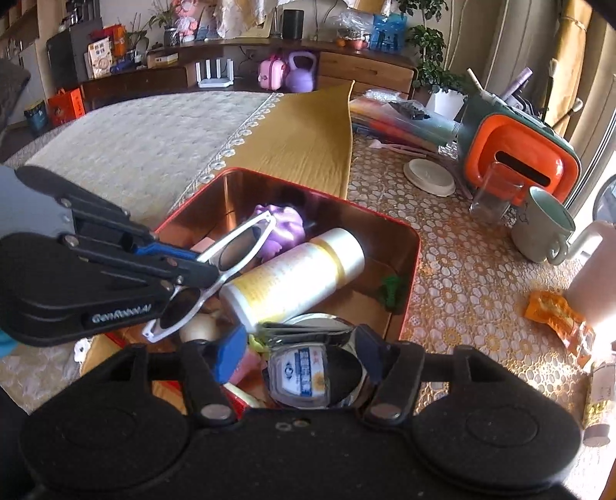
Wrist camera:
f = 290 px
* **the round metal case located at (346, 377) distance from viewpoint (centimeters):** 15.4
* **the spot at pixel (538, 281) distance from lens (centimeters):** 28.0
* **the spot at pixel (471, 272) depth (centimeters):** 28.0
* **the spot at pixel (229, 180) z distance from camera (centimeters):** 25.3
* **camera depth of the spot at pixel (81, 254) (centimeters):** 9.5
